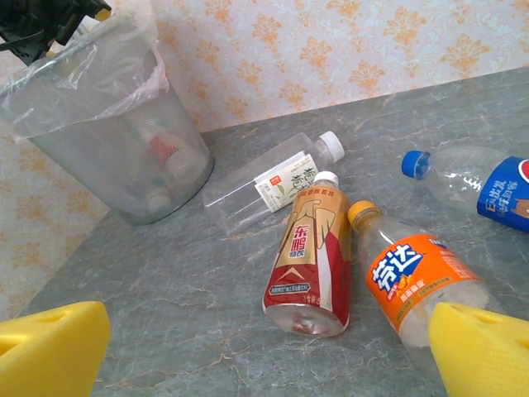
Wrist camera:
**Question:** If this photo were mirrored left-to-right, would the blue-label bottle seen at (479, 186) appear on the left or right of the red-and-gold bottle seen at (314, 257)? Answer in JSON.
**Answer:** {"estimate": "left"}

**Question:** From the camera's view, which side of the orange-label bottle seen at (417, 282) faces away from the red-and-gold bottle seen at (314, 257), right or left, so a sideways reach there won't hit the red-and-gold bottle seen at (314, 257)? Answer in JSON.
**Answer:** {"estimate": "right"}

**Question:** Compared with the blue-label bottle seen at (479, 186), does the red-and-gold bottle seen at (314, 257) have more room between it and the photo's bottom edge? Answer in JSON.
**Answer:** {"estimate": "no"}

